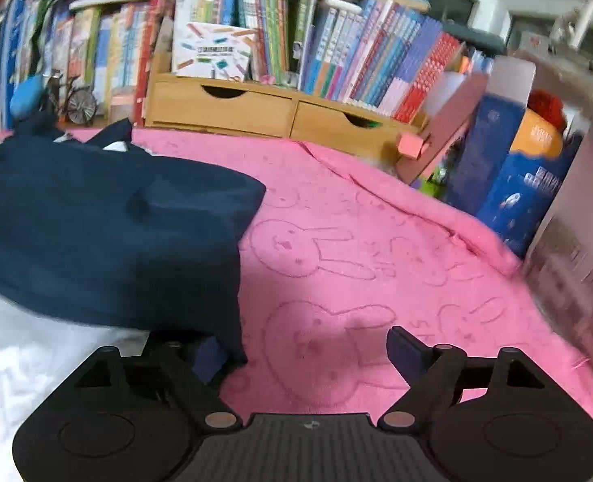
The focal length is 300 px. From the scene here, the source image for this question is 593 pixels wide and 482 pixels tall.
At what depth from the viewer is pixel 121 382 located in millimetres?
65

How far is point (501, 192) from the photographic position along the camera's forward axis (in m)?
0.293

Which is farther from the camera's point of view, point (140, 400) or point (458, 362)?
point (458, 362)

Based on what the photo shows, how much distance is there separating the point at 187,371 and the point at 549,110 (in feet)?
1.312

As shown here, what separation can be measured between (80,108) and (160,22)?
195 millimetres

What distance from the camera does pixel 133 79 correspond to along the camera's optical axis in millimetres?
415

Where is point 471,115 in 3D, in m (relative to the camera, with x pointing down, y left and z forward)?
(-0.176, -0.235, 0.343)

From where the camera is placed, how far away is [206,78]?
1.355ft

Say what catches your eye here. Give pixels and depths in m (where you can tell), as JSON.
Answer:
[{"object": "wooden two-drawer organiser", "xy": [281, 113], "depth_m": 0.457}, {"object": "jacket", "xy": [102, 239]}]

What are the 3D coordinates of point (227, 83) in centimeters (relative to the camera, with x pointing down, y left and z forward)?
(-24.5, 10.9, 42.2)

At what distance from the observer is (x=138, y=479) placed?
0.034 metres

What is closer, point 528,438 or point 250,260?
point 528,438

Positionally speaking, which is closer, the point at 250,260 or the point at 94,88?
the point at 250,260

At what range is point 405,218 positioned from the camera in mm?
348

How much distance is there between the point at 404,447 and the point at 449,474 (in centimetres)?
1.1

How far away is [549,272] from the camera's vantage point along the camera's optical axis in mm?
263

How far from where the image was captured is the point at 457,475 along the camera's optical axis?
3.4cm

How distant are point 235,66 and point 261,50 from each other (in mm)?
66
